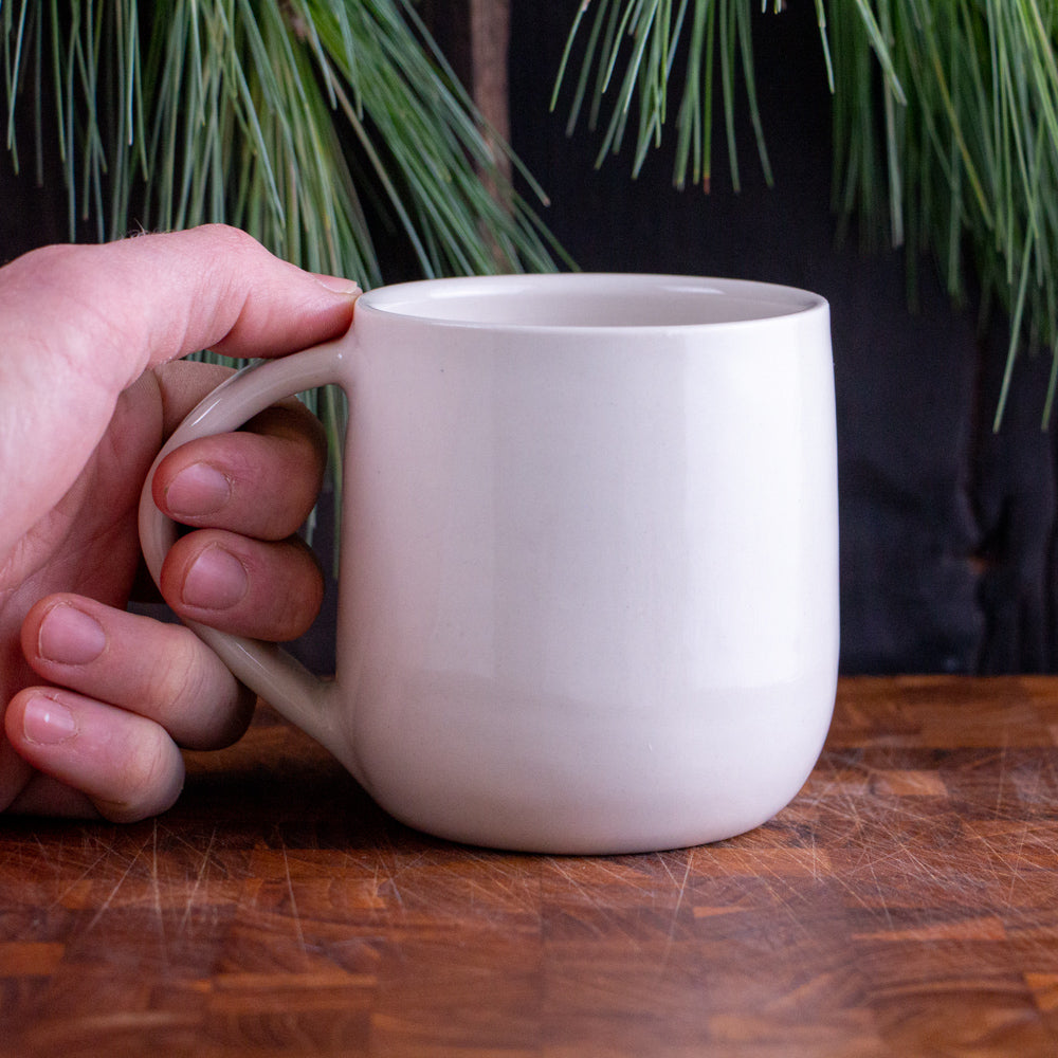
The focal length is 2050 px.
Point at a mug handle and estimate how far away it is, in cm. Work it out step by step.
Location: (162, 530)
Edge pixels: (244, 368), (263, 698)
Apparent size = sqrt((263 - 244)**2 + (698 - 368)**2) = 331 px
Physical size ~ 5.9 cm
Depth = focal length * physical size / apparent size = 2050 * 5.9 / 331 = 36.5 cm
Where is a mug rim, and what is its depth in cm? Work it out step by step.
Location: (604, 281)
Edge pixels: (357, 301), (826, 301)
Apparent size = 826 - 357 = 469 px
Physical size ~ 8.6 cm
Depth = focal length * physical size / apparent size = 2050 * 8.6 / 469 = 37.6 cm
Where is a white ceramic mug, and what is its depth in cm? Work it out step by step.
Location: (569, 554)
Edge pixels: (553, 279), (585, 851)
Apparent size = sqrt((585 - 553)**2 + (851 - 279)**2) = 573 px
Physical size ~ 9.4 cm
Depth = focal length * physical size / apparent size = 2050 * 9.4 / 573 = 33.6 cm
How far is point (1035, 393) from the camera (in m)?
0.46
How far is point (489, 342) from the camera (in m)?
0.33
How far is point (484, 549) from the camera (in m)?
0.33
